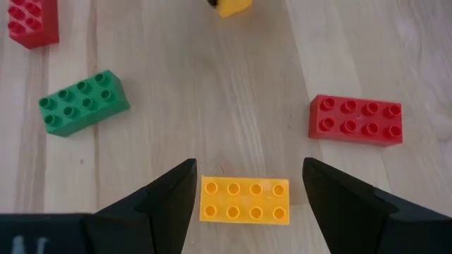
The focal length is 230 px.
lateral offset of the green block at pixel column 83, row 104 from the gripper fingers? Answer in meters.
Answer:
0.125 meters left
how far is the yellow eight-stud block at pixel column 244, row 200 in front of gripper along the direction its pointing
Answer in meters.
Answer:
0.036 meters
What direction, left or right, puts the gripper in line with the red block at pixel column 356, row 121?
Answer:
right
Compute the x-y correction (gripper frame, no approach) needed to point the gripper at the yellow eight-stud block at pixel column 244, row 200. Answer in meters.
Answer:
0.003 meters right, 0.047 meters down
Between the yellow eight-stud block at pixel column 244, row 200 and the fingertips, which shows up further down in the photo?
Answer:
the yellow eight-stud block at pixel column 244, row 200
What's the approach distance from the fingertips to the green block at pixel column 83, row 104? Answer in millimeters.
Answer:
82 millimeters
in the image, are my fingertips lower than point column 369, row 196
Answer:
no
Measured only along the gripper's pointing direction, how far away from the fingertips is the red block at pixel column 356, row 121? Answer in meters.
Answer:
0.068 meters
